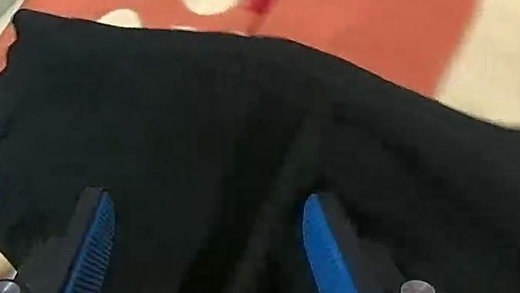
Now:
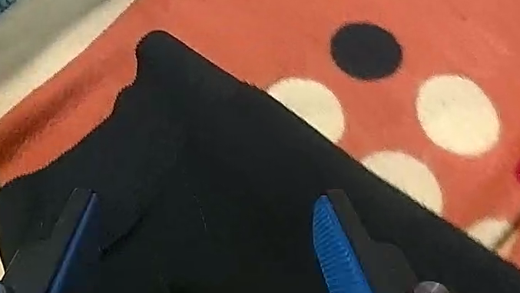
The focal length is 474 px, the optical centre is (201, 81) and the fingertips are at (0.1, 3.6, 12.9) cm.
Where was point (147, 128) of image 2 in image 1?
[22, 59]
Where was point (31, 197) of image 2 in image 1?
out of view
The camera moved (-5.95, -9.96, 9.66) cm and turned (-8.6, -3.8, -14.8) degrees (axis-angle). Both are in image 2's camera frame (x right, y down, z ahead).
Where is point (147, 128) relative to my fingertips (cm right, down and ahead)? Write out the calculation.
In image 1: (22, 59)
Lens distortion: small
Corrected for the turn = (22, 59) rotated by (8.6, 3.8, 14.8) degrees = (73, -53)
Shift in y = -53 - 128 = -181 px
Pixels from centre = -53 - 81 = -134 px
Depth = (focal length · move down - pixels from centre · move ahead) / shift = (474 · (-9.96) - (-134) · 9.66) / (-181) = (-4721.04 - (-1294.44)) / (-181) = -3426.6 / (-181) = 18.9 cm
Right of the camera = (x - centre x) · depth / focal length = (147 - 201) · 18.9 / 474 = -2.2 cm
Down from the camera = (y - centre y) · depth / focal length = (128 - 81) · 18.9 / 474 = 1.9 cm
From the fingertips = (right, down, depth) - fingertips = (-2.2, 1.9, 18.9) - (0.1, 3.6, 12.9) = (-2.3, -1.7, 6.0) cm
Would the fingertips close on that exact spot? no
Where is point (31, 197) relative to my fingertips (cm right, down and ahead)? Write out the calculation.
In image 1: out of view, so can't triangulate
Depth by eye ≈ 18.5 cm
Right of the camera ≈ -7.1 cm
Down from the camera ≈ 4.8 cm
From the fingertips = (right, down, depth) - fingertips = (-7.1, 4.8, 18.5) - (0.1, 3.6, 12.9) = (-7.2, 1.2, 5.6) cm
Would the fingertips close on that exact spot? no
